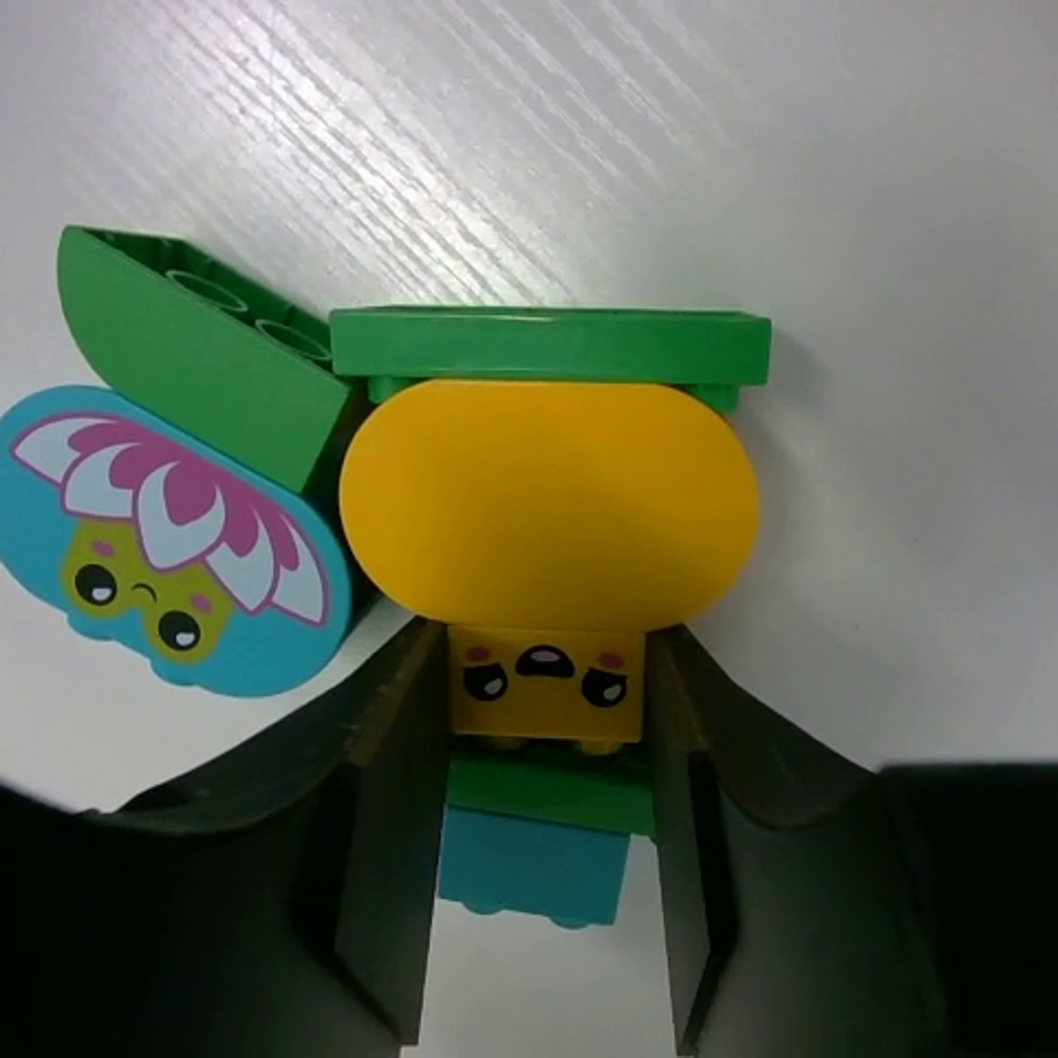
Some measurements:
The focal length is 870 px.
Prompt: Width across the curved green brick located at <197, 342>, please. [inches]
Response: 1.9 inches

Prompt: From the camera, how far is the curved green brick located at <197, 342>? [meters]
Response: 0.127 meters

